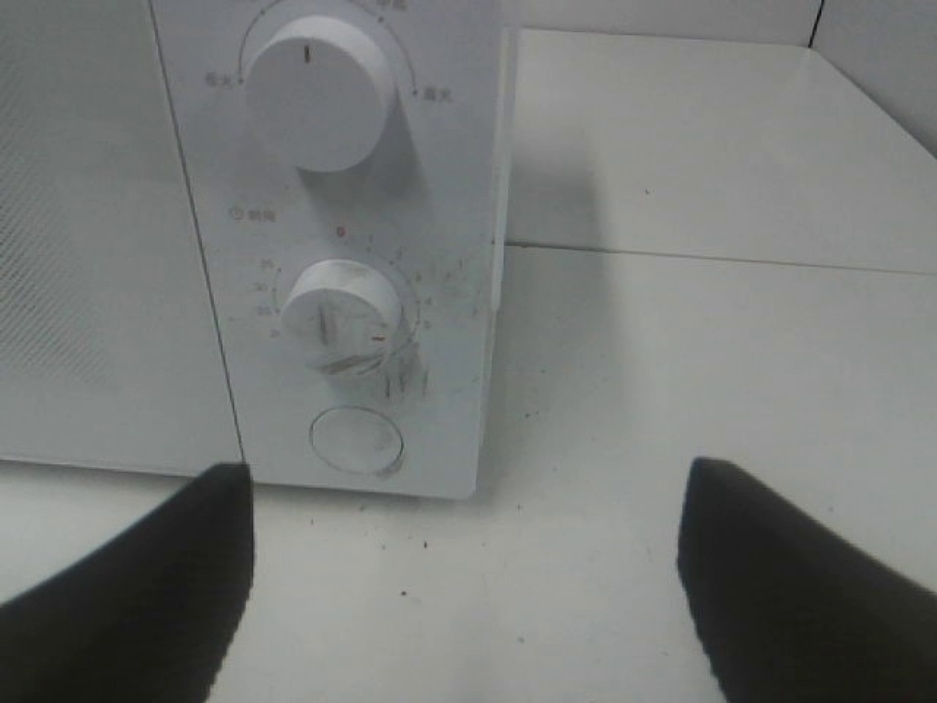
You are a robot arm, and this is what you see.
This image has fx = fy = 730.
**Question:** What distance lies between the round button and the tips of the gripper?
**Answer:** Distance from the fingertips to the round button: 0.166 m.

